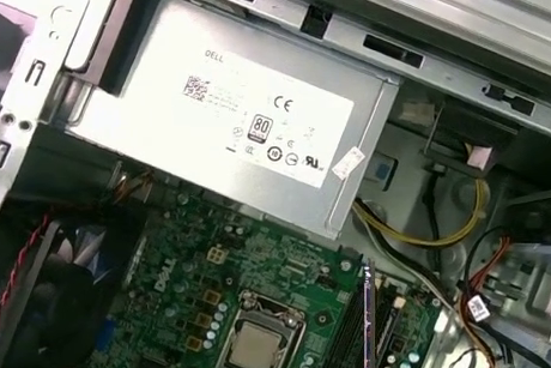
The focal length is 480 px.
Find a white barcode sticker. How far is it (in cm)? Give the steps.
Position in the image: (347, 163)
Edges: (337, 175), (360, 151)
Span in the image = √((360 - 337)² + (175 - 151)²) = 33 px
Physical span ≈ 1.5 cm
Distance = focal length · physical span / span in the image = 480 · 1.5 / 33 = 21.8 cm
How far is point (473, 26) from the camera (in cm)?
19.6
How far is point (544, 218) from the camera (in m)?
0.31
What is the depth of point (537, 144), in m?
0.24
